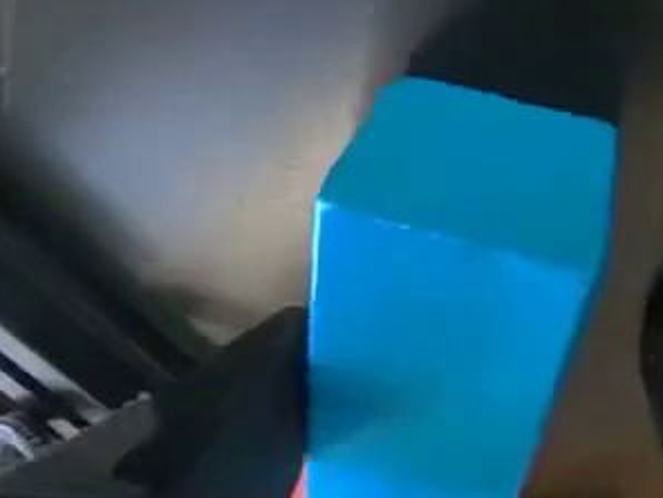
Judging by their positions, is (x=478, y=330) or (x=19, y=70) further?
(x=19, y=70)

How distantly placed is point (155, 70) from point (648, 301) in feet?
0.250

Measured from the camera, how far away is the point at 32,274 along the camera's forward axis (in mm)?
134

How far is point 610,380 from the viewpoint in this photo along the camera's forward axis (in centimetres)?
11.1

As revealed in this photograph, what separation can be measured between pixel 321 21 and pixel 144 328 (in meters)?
0.075

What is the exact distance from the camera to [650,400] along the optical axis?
0.327 ft

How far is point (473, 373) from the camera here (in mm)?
77

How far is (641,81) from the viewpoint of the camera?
0.079m

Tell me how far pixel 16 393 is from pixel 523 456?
0.340 ft

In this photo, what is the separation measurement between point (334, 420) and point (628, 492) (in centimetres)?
6.7

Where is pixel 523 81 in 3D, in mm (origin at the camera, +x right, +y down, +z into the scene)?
(23, -20, 85)

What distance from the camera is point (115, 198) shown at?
123 mm

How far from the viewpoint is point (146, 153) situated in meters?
0.115

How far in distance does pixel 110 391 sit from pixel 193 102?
0.061m

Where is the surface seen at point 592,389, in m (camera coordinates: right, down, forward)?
(0.042, 0.022, 0.113)

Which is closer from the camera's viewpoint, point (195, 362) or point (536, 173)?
point (536, 173)

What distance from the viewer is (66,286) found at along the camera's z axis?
0.135 metres

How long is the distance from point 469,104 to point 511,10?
1.2 cm

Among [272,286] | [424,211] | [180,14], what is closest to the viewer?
[424,211]

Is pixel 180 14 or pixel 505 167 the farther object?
pixel 180 14

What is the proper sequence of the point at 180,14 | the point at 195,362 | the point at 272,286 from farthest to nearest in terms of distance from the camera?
1. the point at 195,362
2. the point at 272,286
3. the point at 180,14

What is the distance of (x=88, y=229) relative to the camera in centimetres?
13.0

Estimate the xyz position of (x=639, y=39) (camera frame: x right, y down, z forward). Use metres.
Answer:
(0.034, -0.023, 0.076)
